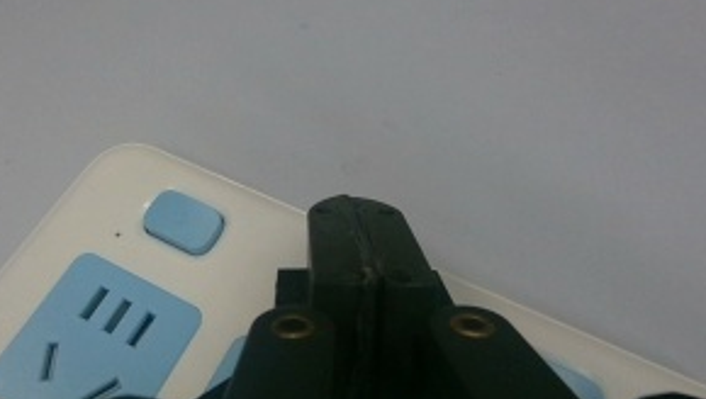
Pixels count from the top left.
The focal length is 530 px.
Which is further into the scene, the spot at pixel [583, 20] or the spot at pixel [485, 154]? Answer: the spot at pixel [583, 20]
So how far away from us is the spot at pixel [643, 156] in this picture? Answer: 16.9 cm
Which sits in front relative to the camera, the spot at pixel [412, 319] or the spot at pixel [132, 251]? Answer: the spot at pixel [412, 319]
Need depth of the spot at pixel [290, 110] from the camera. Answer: 17.4 cm
